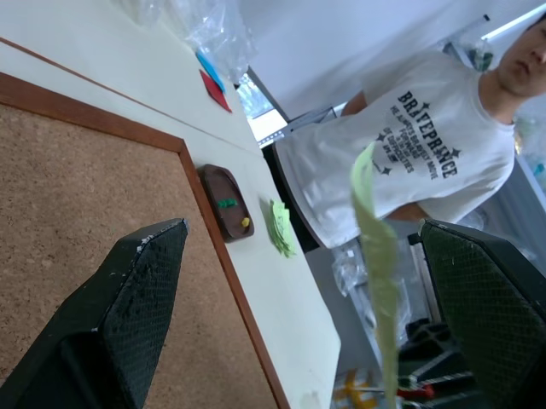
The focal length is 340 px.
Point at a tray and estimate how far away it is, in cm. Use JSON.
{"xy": [214, 182], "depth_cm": 35.9}
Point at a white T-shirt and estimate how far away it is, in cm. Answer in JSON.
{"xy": [409, 163], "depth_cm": 85.9}
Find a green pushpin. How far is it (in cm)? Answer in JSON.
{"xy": [226, 204], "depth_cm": 36.3}
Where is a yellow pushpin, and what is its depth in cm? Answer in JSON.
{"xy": [245, 221], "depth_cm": 38.9}
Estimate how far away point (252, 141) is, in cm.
64.9
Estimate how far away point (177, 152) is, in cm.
30.8
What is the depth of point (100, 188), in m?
0.20
